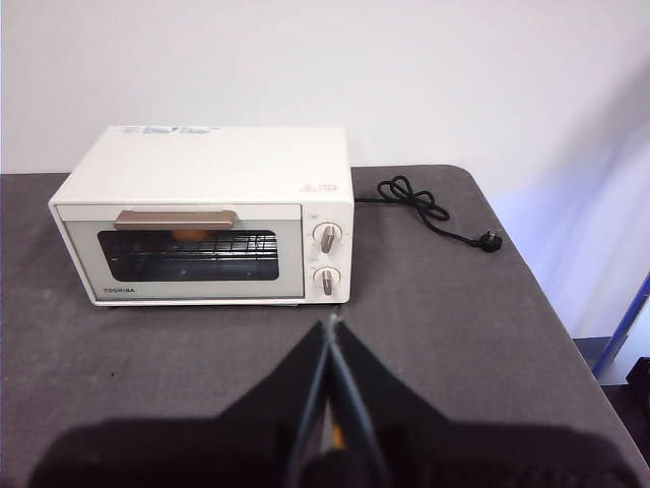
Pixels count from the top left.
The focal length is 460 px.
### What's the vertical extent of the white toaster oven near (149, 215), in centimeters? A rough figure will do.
20 centimeters

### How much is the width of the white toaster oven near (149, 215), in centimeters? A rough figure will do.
36 centimeters

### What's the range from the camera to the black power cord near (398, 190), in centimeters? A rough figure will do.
94 centimeters

